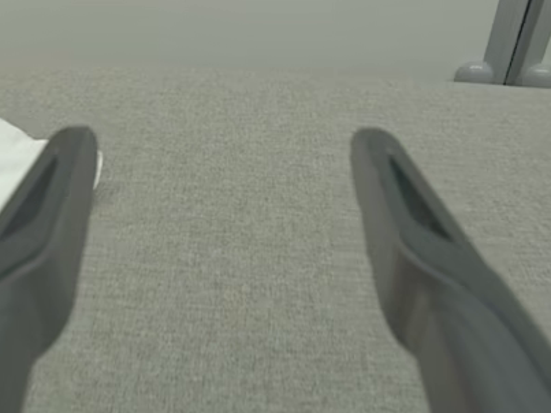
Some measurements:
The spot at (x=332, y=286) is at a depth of 25.9 cm.
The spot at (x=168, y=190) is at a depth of 29.8 cm.
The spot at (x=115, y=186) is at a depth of 29.7 cm.
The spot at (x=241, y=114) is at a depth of 35.5 cm.
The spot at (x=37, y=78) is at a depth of 37.5 cm.
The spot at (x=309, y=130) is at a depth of 34.9 cm.
